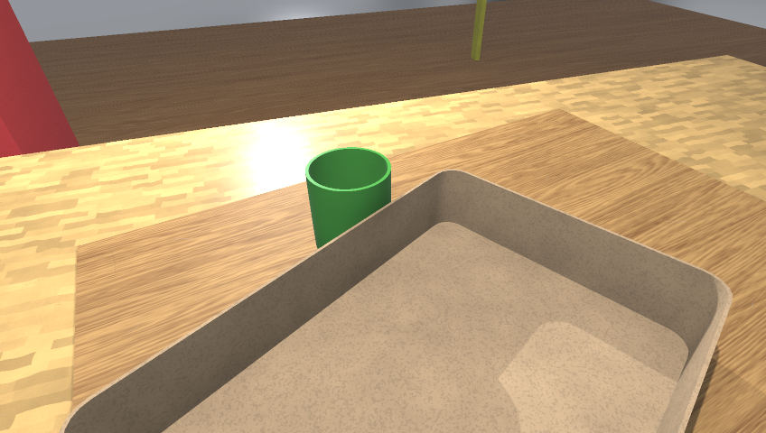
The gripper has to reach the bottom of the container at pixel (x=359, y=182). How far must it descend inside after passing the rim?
Around 2.8 inches.
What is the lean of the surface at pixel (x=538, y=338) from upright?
Around 90 deg.
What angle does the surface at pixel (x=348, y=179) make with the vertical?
Around 0 deg.
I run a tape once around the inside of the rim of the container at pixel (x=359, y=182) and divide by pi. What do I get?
Around 2.7 inches.
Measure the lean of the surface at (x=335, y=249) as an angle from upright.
Around 0 deg.
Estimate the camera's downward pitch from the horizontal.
Around 37 deg.
